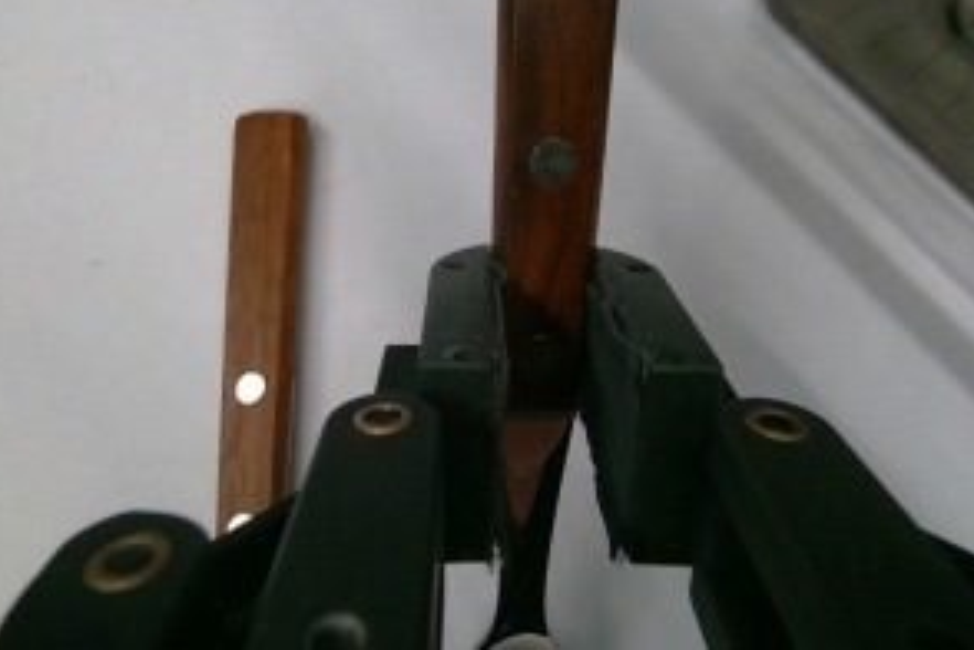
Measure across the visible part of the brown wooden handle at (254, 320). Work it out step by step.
Real span ≈ 1.4 cm
Opposite edges: (225, 319), (294, 323)
Span in pixels = √((294 - 225)² + (323 - 319)²) = 69 px
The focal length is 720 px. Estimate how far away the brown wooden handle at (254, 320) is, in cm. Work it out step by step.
Distance = focal length · real span / span in pixels = 720 · 1.4 / 69 = 14.6 cm
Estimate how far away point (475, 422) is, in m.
0.071
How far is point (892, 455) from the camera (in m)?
0.139
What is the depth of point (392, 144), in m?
0.165
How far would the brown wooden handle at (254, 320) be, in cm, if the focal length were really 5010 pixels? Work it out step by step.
Distance = focal length · real span / span in pixels = 5010 · 1.4 / 69 = 101.7 cm
